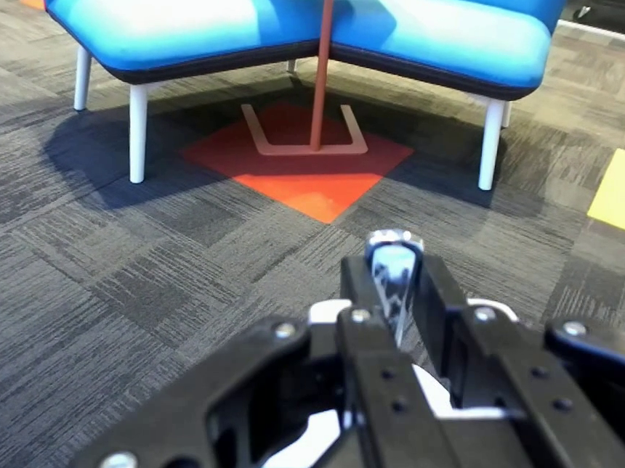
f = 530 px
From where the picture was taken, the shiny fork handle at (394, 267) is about 0.17 metres away.
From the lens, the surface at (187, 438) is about 0.09 metres away.
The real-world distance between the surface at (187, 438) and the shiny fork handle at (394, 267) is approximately 0.09 metres.
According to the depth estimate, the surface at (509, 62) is 1.62 metres from the camera.
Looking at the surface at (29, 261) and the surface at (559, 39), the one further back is the surface at (559, 39).
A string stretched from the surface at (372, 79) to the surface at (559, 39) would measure 1.69 metres.
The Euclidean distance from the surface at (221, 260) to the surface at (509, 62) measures 1.04 metres.
